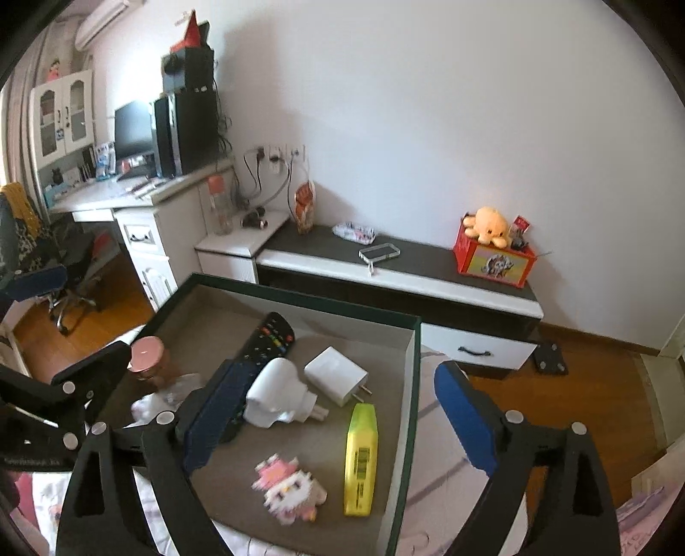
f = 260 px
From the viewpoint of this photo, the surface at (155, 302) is 107.7 centimetres away.
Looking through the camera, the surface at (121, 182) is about 96.4 centimetres away.
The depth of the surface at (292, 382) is 20.6 centimetres.
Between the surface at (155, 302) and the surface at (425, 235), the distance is 133.7 centimetres.
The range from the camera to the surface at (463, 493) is 16.3 centimetres.
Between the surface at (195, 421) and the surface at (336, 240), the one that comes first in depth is the surface at (195, 421).
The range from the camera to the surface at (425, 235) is 114.5 centimetres.
